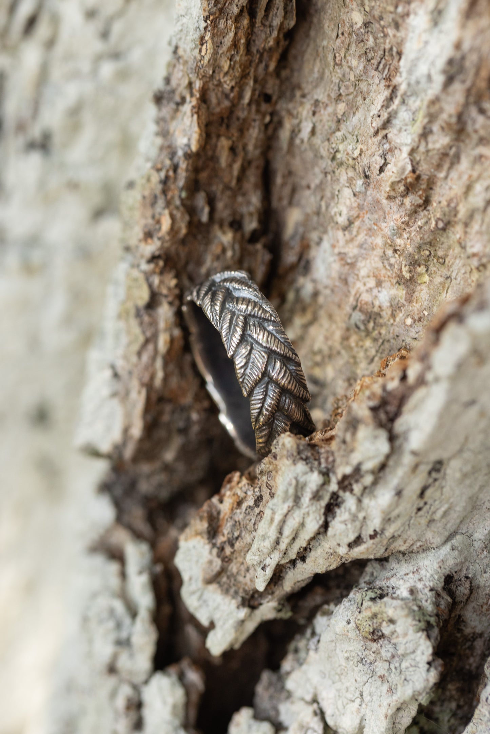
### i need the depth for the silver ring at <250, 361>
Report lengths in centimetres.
Roughly 7.0cm from the viewpoint.

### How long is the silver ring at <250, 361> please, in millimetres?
It comes to about 19mm.

